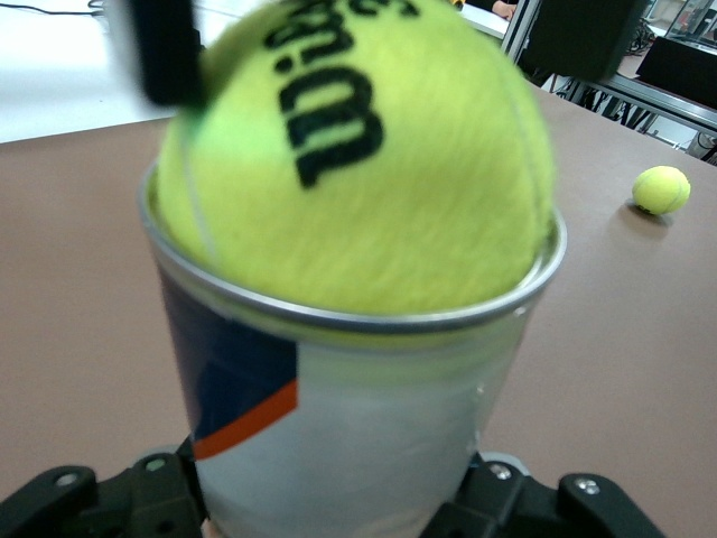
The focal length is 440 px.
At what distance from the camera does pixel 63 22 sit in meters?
0.70

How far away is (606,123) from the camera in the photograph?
0.92m

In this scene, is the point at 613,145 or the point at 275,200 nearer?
the point at 275,200

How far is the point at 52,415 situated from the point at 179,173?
0.24m

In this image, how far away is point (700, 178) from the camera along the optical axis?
77.5cm

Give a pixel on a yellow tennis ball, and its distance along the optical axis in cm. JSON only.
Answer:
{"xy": [359, 146], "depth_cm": 6.4}

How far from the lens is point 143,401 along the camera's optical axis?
25.5 cm

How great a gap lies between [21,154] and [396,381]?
48.8cm

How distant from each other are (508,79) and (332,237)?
0.04 m

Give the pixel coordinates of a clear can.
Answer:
(359, 426)

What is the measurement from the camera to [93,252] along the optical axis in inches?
13.15

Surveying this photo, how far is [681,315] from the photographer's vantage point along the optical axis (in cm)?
43.9

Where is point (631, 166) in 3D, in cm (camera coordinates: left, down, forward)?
(-46.8, -18.7, 74.9)

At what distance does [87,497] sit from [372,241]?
98mm

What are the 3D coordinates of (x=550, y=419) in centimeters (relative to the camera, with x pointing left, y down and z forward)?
(-13.4, 10.4, 30.8)

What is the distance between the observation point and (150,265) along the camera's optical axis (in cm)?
33.7

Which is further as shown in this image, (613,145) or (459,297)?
(613,145)

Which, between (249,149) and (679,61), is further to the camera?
(679,61)

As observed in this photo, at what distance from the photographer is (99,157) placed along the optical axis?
1.414 feet
